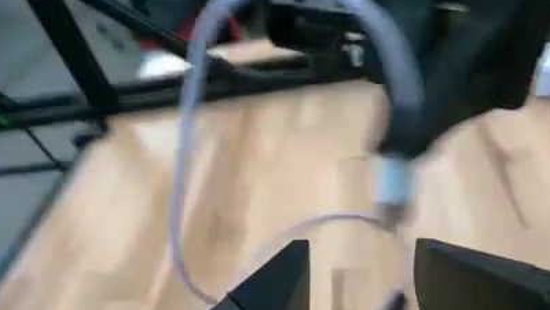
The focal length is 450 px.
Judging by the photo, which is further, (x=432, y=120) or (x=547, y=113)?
(x=547, y=113)

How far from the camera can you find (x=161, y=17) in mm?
2412

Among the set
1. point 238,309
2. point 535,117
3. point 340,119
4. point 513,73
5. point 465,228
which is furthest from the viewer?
point 340,119

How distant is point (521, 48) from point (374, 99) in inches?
17.35

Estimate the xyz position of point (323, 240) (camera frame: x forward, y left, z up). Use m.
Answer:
(0.432, -0.048, -0.084)

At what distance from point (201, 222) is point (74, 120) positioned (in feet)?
1.207

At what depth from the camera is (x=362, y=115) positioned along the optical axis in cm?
57.6

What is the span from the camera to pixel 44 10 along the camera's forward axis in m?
0.632

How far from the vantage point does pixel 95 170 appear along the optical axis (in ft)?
2.064

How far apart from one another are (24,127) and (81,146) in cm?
16.8

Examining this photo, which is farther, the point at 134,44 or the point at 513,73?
the point at 134,44

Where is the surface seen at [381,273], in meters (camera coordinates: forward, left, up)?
(0.385, -0.095, -0.105)

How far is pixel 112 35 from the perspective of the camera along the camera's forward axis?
10.383 ft

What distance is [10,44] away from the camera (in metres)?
3.449

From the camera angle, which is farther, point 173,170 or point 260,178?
point 173,170

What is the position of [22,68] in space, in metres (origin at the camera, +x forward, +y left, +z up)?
(3.051, 1.611, 0.551)

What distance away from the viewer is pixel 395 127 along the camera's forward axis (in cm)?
13.0

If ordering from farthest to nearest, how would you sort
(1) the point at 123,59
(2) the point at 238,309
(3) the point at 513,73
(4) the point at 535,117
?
(1) the point at 123,59 → (4) the point at 535,117 → (3) the point at 513,73 → (2) the point at 238,309

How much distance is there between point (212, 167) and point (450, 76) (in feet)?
1.491

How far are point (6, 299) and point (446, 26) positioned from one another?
506mm

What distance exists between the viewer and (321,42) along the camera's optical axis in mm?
227

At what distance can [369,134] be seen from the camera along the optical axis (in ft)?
1.778

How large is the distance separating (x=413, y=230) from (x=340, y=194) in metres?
0.092
